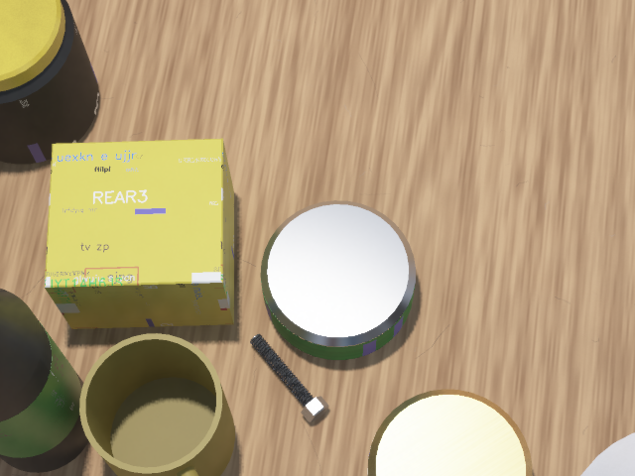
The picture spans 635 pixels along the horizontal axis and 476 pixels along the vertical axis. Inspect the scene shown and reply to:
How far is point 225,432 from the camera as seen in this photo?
67.5 centimetres

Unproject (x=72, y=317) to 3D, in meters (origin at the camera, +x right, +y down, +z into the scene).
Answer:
(-0.135, 0.044, 0.725)

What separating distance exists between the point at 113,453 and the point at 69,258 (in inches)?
4.44

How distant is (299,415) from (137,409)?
89 mm

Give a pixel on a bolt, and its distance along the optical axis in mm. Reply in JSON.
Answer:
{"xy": [291, 381], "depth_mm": 720}

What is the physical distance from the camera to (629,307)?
74.2 cm

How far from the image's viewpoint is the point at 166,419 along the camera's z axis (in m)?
0.720

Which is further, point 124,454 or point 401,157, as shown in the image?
point 401,157

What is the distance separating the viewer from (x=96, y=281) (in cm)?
67.6

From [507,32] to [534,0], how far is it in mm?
28

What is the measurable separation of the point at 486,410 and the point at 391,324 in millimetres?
68

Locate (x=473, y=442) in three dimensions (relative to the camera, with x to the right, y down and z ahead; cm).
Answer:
(8.1, 10.6, 68.1)

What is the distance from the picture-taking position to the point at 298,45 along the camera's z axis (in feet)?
2.649

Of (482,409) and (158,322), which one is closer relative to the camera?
(482,409)

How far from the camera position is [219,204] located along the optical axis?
2.265 feet

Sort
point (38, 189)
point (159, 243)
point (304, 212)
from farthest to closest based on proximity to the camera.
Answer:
point (38, 189)
point (304, 212)
point (159, 243)

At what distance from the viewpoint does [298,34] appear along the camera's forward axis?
81.0 cm

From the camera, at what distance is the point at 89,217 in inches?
27.14
